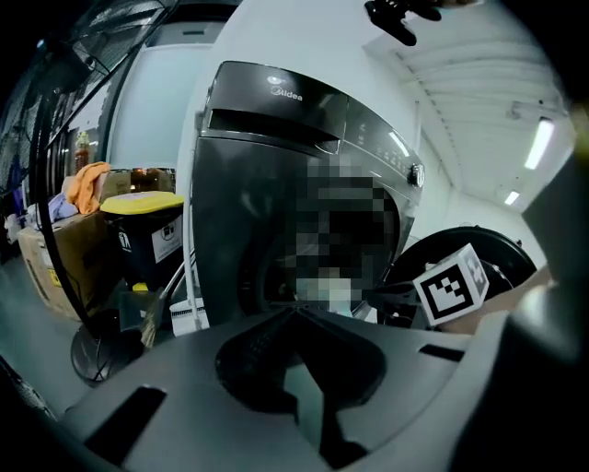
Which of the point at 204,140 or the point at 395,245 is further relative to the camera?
the point at 395,245

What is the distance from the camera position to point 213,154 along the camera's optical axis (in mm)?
146

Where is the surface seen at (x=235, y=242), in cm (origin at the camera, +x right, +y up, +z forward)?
(-8.7, -0.5, 20.2)

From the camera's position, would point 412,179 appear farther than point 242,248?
Yes

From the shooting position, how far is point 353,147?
19.4 centimetres

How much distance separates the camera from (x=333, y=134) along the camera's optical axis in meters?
0.177

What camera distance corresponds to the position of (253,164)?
16.5 cm

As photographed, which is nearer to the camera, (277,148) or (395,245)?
(277,148)

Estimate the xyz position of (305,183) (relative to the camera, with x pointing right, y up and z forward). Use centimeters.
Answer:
(1.9, 8.2, 19.6)

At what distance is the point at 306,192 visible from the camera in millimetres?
203

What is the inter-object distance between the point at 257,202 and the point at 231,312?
8.94 inches

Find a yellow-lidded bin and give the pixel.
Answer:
(143,207)

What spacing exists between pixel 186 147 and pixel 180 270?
27.15 inches

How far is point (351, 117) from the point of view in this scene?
0.569 ft

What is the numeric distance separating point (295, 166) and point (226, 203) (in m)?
0.108

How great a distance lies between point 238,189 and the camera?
17.3 cm

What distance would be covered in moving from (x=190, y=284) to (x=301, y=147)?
552 mm

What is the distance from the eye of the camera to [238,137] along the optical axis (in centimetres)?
14.7
